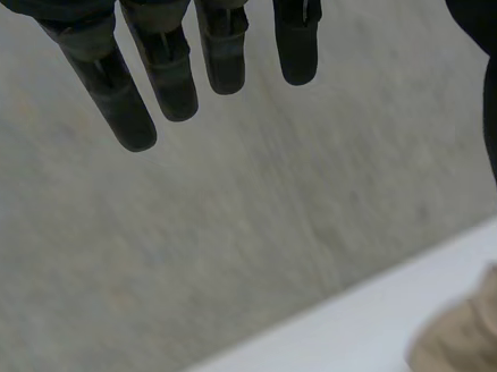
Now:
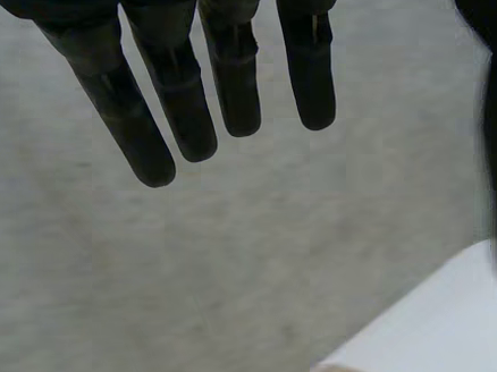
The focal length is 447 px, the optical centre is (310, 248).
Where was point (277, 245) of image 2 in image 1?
[429, 133]
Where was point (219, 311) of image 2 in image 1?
[371, 183]
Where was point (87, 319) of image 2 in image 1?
[271, 170]
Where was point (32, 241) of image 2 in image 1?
[238, 96]
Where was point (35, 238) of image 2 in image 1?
[240, 95]
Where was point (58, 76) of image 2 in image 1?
out of view
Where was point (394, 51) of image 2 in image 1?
out of view
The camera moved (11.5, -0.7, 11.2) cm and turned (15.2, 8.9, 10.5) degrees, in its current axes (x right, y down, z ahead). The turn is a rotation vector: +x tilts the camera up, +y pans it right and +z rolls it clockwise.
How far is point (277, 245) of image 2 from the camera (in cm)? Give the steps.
Same point in image 1: (429, 133)
Lens distortion: small
Without the rotation = (429, 133) rotated by (-15.2, -8.9, -10.5) degrees = (343, 243)
Disparity in x = 343 - 277 = 66 px
Pixels from centre = 343 - 310 = 33 px
Depth = (focal length · move right - pixels from centre · move ahead) / disparity = (447 · 11.5 - 33 · 11.2) / 66 = (5140.5 - 369.6) / 66 = 4770.9 / 66 = 72.3 cm
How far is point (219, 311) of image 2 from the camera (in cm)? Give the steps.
Same point in image 1: (371, 183)
Lens distortion: small
Without the rotation = (371, 183) rotated by (-15.2, -8.9, -10.5) degrees = (299, 298)
Disparity in x = 299 - 219 = 80 px
Pixels from centre = 299 - 310 = -11 px
Depth = (focal length · move right - pixels from centre · move ahead) / disparity = (447 · 11.5 - (-11) · 11.2) / 80 = (5140.5 - (-123.2)) / 80 = 5263.7 / 80 = 65.8 cm
